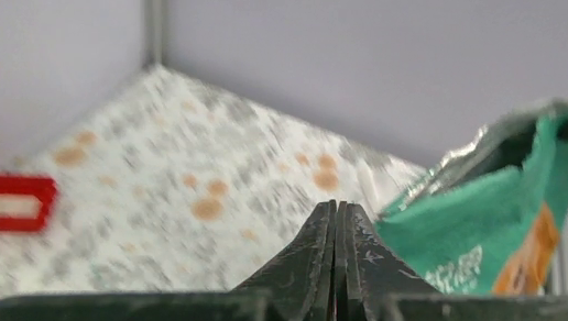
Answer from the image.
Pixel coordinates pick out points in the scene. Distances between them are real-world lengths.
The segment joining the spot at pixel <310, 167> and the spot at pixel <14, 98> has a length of 39.8 cm.
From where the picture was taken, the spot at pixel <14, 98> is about 63.4 cm away.
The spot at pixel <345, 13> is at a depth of 69.5 cm.
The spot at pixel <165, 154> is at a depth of 71.3 cm.
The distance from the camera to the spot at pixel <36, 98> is 66.8 cm.
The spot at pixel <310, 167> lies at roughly 73.6 cm from the camera.
